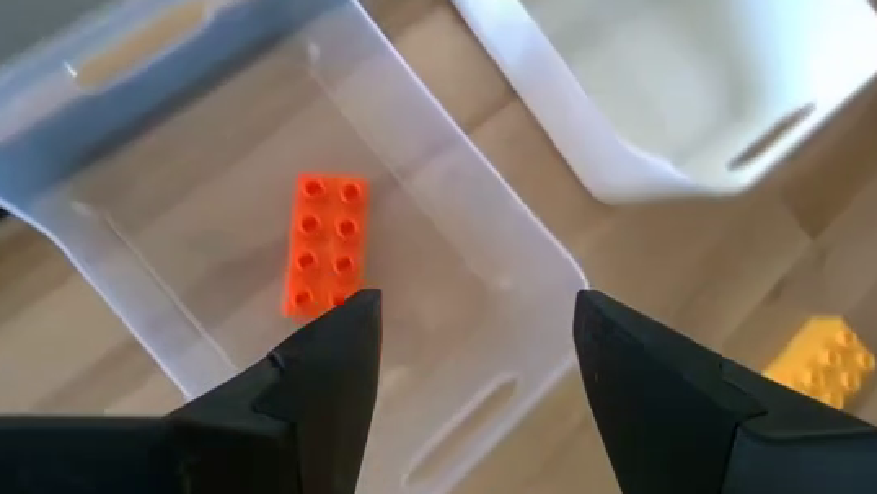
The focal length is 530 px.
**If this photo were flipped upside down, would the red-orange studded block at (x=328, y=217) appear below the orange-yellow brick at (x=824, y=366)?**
Yes

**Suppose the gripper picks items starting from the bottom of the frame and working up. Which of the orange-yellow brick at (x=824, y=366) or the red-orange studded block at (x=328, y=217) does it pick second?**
The red-orange studded block

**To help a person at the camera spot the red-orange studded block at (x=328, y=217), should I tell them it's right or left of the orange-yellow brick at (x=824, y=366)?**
Left

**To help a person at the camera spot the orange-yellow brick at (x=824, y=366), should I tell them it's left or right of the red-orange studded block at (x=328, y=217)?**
Right

